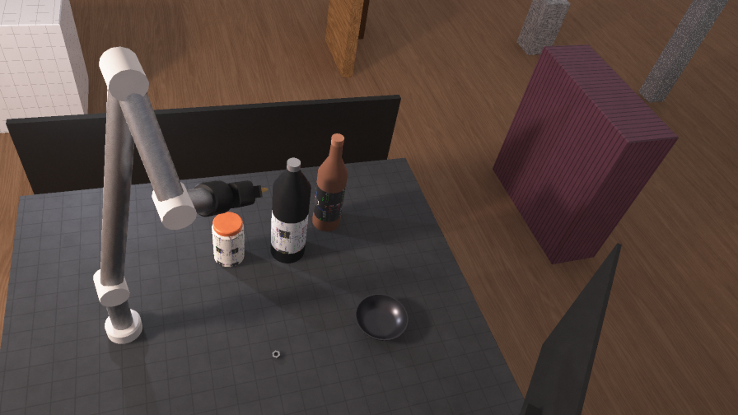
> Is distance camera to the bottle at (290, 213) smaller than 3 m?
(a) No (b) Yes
b
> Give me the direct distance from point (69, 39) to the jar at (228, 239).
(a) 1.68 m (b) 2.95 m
a
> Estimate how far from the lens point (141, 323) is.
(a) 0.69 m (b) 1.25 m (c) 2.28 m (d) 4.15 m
b
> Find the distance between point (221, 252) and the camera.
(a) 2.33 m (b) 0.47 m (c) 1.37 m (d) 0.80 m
c
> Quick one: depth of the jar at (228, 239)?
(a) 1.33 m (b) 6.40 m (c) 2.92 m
a
